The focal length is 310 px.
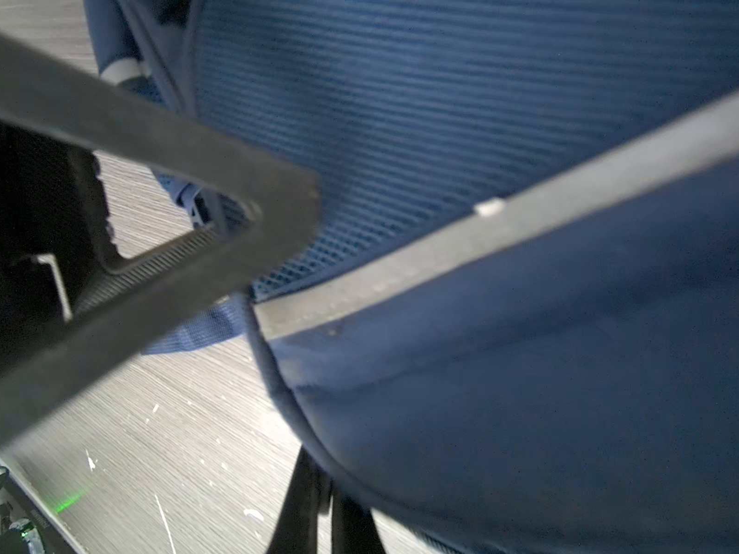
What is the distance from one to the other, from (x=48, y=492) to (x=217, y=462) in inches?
12.00

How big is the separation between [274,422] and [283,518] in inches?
5.93

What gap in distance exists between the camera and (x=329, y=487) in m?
0.080

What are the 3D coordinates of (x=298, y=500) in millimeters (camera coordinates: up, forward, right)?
(-47, 69, -17)

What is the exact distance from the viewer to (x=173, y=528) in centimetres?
24.6

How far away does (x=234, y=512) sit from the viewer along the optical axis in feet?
0.722

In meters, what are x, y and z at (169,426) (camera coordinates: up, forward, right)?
(-0.116, 0.238, -0.166)

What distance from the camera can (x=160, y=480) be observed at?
0.248m

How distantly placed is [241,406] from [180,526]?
0.136 meters

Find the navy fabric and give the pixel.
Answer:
[573,384]

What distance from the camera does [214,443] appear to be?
222 mm

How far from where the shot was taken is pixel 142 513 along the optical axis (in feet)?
0.854

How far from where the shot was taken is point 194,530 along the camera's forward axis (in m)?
0.237

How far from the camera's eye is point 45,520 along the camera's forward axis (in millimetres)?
321
